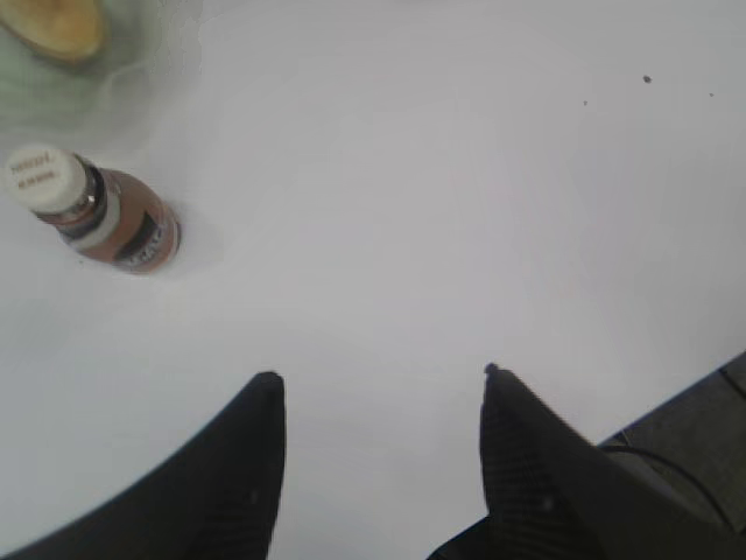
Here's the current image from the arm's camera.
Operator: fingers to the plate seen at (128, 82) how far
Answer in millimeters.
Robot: 407 mm.
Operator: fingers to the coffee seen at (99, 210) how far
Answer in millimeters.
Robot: 239 mm.
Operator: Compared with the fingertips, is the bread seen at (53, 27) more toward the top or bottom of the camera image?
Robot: Top.
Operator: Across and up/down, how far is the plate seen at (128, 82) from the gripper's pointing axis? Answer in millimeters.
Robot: Left by 191 mm and up by 42 mm.
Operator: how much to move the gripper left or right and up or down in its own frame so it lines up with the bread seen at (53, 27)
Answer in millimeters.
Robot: Left by 215 mm and up by 80 mm.
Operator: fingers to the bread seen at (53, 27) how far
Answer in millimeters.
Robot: 384 mm.
